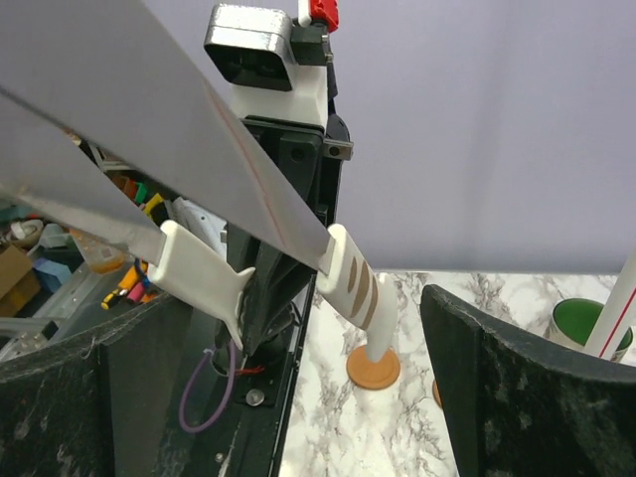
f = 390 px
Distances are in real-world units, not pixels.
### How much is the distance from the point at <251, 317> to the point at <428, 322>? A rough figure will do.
11 centimetres or so.

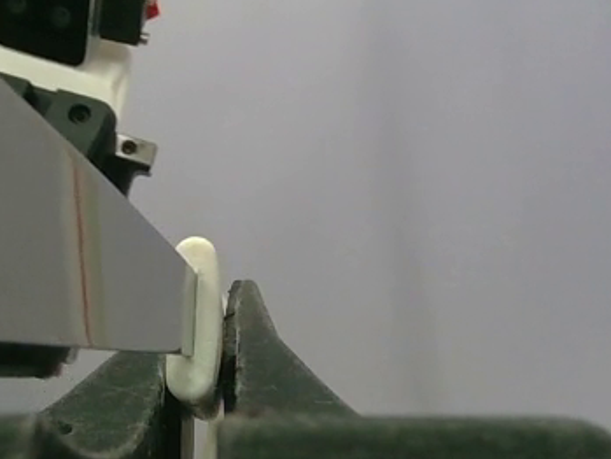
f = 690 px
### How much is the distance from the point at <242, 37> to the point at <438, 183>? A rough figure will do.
25 centimetres or so.

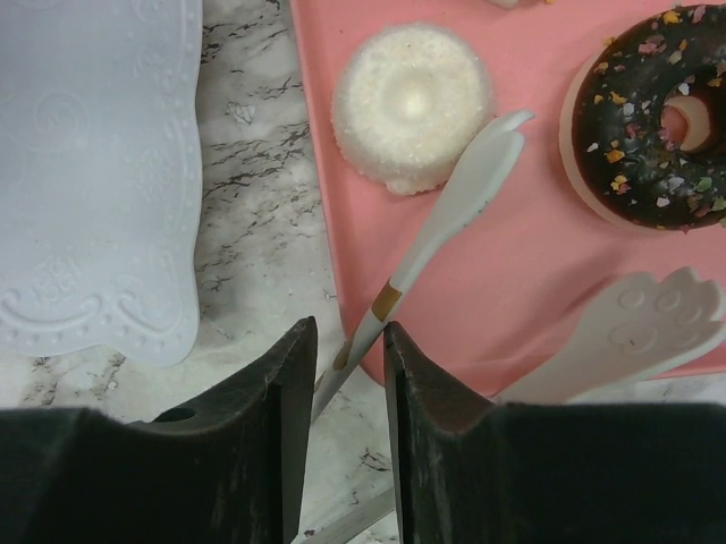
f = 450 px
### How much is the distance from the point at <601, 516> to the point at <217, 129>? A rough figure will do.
18 centimetres or so.

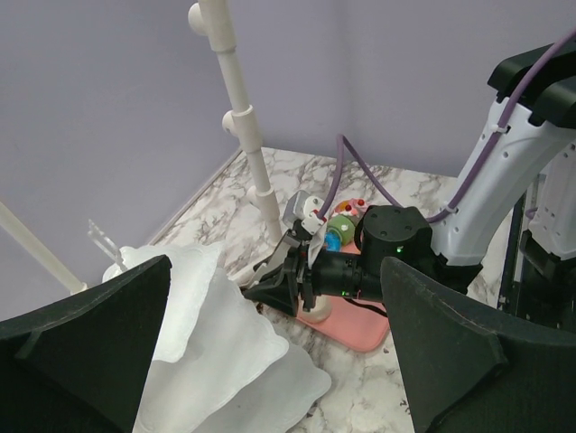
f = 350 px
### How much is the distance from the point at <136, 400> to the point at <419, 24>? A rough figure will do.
75 centimetres or so.

